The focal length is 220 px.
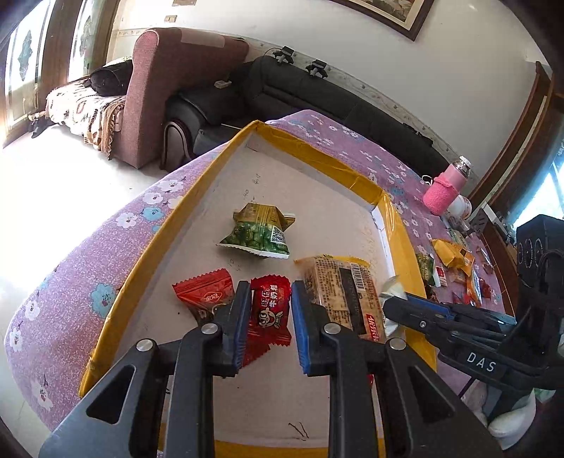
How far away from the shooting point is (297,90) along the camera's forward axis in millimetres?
1272

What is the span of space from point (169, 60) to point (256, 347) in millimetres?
1292

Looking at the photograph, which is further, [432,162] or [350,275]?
[432,162]

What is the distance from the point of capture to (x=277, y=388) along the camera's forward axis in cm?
11.3

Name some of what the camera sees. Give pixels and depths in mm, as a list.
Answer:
- long brown cracker packet (344, 292): 163 mm
- pink bottle (445, 192): 435 mm
- green pea packet (261, 234): 153 mm
- red candy packet (269, 310): 110 mm
- yellow-rimmed tray (355, 179): 297 mm

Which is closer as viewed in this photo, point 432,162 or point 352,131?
point 352,131

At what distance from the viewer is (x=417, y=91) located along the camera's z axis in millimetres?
1152

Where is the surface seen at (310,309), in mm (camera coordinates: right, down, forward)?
(17, 35, 91)

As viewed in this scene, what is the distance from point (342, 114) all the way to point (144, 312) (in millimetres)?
1579

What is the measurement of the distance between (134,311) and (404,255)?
0.266m

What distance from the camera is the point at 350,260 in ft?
0.646

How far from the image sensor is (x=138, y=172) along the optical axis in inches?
47.54

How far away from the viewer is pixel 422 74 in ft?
3.403

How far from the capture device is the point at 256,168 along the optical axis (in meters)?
0.255

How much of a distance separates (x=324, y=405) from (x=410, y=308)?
0.093m

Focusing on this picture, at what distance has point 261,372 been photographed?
117 millimetres

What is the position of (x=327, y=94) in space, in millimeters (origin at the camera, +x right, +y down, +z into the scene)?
(393, -957, 1264)

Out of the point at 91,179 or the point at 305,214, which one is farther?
the point at 91,179
